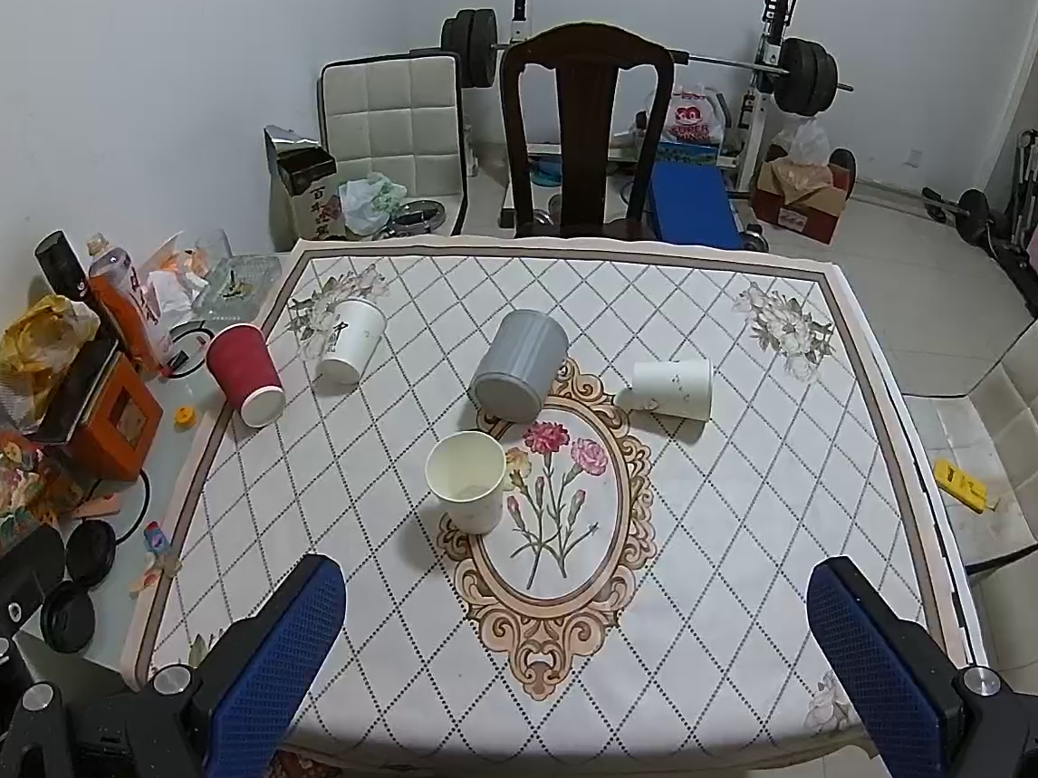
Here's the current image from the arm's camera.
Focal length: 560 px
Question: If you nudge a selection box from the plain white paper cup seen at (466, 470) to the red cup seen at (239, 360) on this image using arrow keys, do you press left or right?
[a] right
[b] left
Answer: b

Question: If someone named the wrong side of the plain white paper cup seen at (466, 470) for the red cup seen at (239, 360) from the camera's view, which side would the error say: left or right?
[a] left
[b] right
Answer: b

